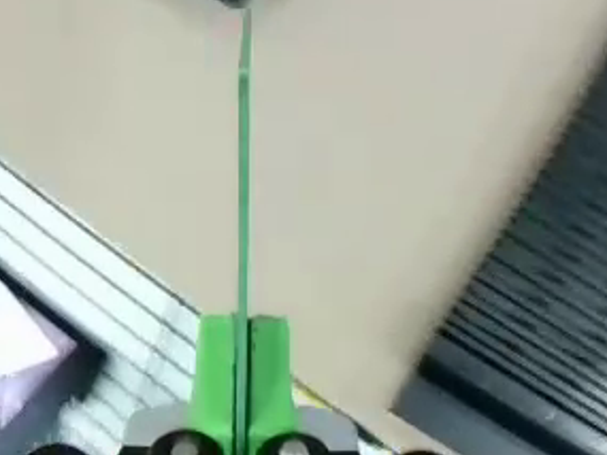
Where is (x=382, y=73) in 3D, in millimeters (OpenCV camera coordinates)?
(47, -90, 440)

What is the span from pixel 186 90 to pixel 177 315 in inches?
10.41

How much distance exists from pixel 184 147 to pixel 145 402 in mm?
326

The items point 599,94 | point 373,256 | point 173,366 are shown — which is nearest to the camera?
point 599,94

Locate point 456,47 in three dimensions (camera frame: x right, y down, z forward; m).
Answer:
(0.089, -0.102, 0.425)

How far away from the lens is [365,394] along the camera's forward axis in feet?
1.627

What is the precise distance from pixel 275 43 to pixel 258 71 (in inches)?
0.79

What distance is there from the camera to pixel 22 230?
700 millimetres

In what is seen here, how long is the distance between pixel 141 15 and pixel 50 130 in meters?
0.108

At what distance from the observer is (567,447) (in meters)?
0.435

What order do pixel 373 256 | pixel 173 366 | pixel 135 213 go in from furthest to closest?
pixel 173 366, pixel 135 213, pixel 373 256

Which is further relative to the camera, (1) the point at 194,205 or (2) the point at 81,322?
(2) the point at 81,322

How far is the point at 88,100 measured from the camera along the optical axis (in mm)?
493

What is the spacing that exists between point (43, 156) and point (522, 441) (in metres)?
0.368

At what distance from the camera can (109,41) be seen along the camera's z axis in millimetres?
478

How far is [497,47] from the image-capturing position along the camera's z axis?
0.419 meters

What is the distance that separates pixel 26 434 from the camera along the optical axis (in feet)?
2.103

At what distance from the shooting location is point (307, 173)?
46.7cm

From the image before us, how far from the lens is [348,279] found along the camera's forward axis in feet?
1.569

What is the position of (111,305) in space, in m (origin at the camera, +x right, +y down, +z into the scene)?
(-0.177, 0.074, 0.693)

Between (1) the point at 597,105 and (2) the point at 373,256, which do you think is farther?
(2) the point at 373,256

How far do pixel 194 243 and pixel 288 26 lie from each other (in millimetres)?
155

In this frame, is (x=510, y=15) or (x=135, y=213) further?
(x=135, y=213)
